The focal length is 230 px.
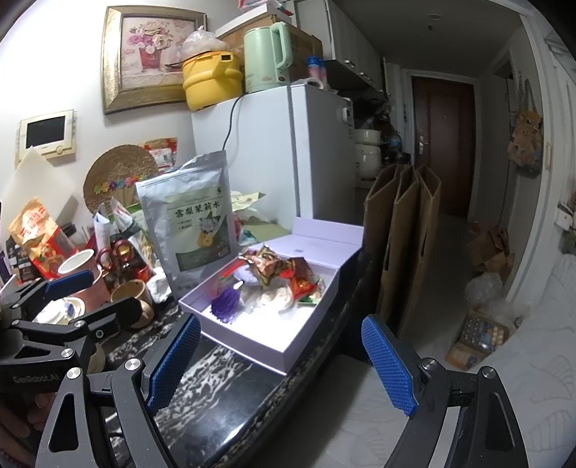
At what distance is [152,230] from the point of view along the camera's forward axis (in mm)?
396

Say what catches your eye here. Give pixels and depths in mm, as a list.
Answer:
- purple tassel (228, 300): 414 mm
- black marble table (218, 393): 266 mm
- silver stand-up pouch (196, 219): 441 mm
- open white box (291, 342): 290 mm

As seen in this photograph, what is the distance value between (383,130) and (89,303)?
2.833 meters

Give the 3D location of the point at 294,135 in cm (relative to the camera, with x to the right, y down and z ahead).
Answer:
(2.1, -28.0, 61.8)

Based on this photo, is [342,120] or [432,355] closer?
[342,120]

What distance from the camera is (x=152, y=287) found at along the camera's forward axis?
42.4cm

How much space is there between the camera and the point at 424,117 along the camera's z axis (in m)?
2.491

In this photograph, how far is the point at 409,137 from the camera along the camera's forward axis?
8.549 ft

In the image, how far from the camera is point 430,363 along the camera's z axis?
2.78 inches

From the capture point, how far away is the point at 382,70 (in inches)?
73.49

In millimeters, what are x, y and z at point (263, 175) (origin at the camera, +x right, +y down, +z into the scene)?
(-77, -188, 727)

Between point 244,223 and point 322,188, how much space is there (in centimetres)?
27.0

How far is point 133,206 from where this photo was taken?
58.4 centimetres

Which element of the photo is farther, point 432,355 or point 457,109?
point 457,109

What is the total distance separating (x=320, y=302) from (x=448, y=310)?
4.608 feet

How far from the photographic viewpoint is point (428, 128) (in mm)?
2530

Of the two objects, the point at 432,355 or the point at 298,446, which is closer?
the point at 298,446

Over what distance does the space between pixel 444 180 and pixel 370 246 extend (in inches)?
115.62
